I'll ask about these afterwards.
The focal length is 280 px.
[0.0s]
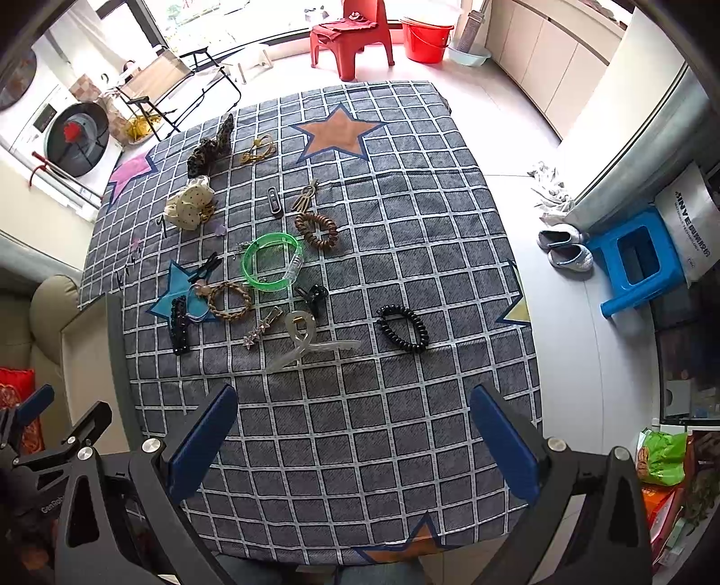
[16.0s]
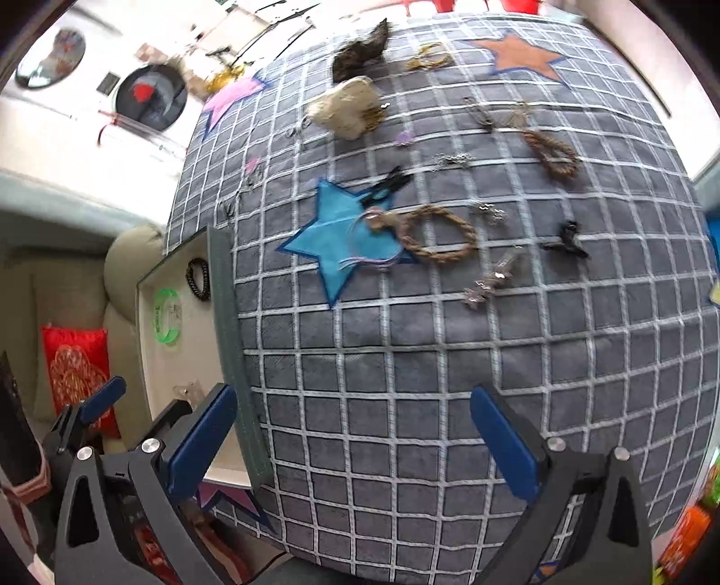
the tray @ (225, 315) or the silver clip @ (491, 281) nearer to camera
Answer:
the silver clip
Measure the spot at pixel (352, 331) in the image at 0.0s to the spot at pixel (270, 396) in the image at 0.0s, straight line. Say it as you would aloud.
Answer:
twelve centimetres
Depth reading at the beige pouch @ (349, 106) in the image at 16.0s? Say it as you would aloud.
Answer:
twenty-two centimetres
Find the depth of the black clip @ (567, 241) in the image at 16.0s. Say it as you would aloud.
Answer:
seventeen centimetres
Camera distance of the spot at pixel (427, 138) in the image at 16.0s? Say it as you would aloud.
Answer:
twenty-three centimetres
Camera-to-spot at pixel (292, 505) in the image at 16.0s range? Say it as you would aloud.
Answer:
twenty-four centimetres
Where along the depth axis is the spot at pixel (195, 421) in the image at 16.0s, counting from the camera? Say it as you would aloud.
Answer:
eight centimetres
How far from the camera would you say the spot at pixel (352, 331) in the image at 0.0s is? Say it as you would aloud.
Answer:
thirty centimetres
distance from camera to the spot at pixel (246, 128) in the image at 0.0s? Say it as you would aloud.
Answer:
forty centimetres
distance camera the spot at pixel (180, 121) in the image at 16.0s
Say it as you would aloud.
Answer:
one hundred nineteen centimetres
